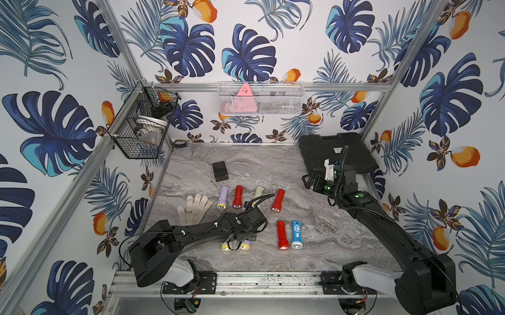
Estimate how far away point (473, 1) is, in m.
0.61
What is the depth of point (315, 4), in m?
0.72
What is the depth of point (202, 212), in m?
0.95
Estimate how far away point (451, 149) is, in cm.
66.9
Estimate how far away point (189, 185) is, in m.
1.06
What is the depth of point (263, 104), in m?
0.98
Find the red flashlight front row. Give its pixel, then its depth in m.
(284, 243), 0.836 m
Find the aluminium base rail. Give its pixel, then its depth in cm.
(228, 284), 77.3 cm
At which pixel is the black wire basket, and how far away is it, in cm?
(139, 130), 85.0 cm
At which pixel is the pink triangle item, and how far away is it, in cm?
(244, 101), 92.1 cm
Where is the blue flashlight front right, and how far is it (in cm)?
(297, 243), 82.3 cm
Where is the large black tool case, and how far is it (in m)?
(358, 155), 1.113 m
